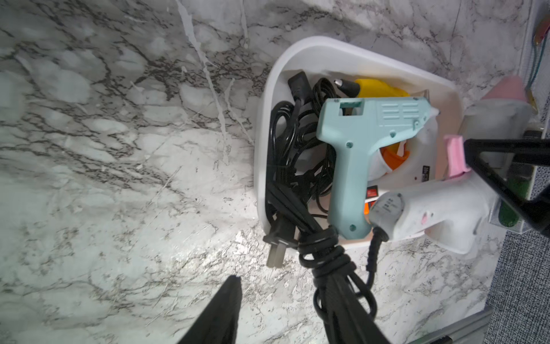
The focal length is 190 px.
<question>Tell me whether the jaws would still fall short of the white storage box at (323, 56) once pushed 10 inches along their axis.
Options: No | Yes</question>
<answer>No</answer>
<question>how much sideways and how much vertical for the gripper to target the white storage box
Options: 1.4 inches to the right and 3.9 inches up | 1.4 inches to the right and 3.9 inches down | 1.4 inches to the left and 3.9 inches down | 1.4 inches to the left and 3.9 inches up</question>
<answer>1.4 inches to the right and 3.9 inches up</answer>
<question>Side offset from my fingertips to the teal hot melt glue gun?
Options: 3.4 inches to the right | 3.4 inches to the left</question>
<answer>3.4 inches to the right</answer>
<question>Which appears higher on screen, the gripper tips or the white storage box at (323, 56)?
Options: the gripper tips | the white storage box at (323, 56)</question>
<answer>the white storage box at (323, 56)</answer>
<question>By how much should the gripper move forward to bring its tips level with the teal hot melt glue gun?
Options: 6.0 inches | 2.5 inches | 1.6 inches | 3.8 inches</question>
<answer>3.8 inches</answer>
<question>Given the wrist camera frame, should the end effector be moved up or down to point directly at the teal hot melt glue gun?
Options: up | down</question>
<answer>up</answer>
